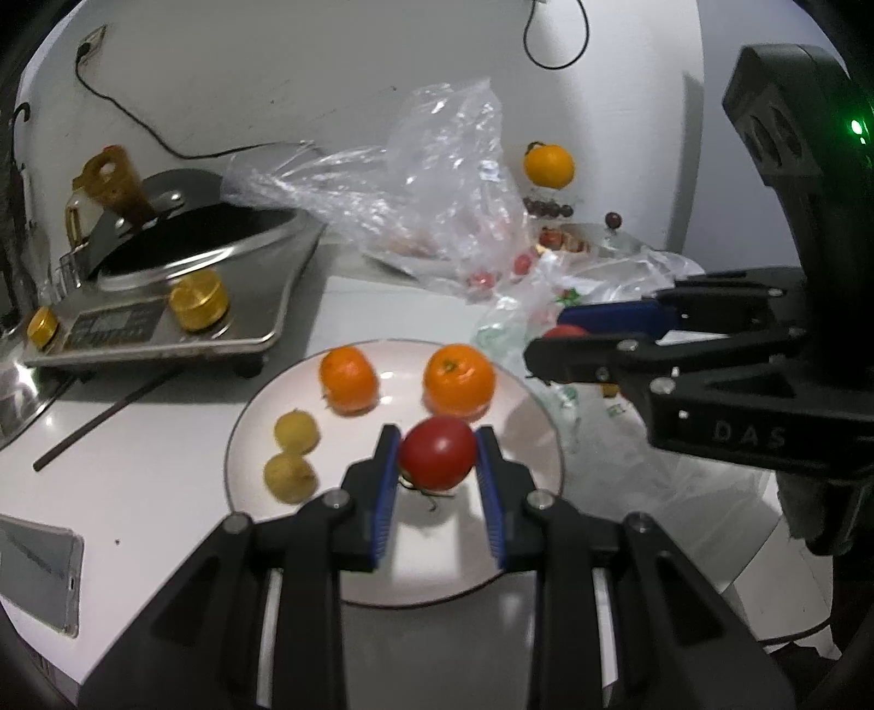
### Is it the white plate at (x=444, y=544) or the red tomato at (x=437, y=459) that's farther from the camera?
the white plate

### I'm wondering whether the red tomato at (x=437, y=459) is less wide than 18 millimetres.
no

